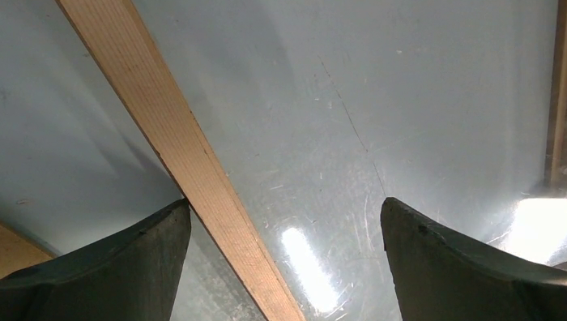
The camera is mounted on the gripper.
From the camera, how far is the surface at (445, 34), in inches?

8.3 in

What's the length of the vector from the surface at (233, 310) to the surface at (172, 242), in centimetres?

8.1 cm

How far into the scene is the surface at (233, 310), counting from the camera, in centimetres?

18.8 cm

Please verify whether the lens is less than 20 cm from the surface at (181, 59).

yes

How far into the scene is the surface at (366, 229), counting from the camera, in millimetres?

228 mm

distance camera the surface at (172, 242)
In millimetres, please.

126 mm

